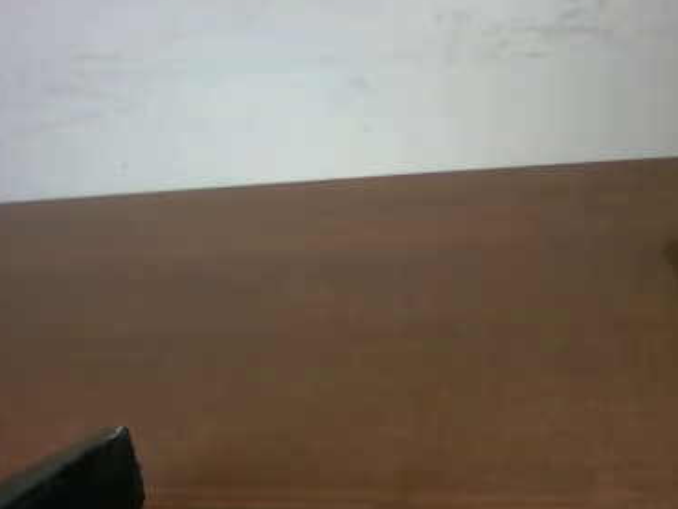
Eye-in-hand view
> What's the distance to point <550, 486> from the camera position? Roughly is fine. Write numbers in words.
Twenty-eight centimetres.
> Can you tell me whether point <96, 346> or point <140, 241> is closer to the camera?
Point <96, 346>.
> Estimate the true distance between point <136, 497> and point <68, 397>. Roughly is fine. Write numbers in words.
Thirty-three centimetres.
> How far is it from point <520, 122> over to point <649, 315>? Roughly is fine. Write numbers in words.
Twenty-eight centimetres.
> How much extra depth does point <520, 122> have over point <649, 315>? Roughly is fine. Write numbers in words.
Twenty-one centimetres.
> How much is the distance from point <140, 241> to point <96, 346>? Roughly is fine. Write numbers in words.
Sixteen centimetres.
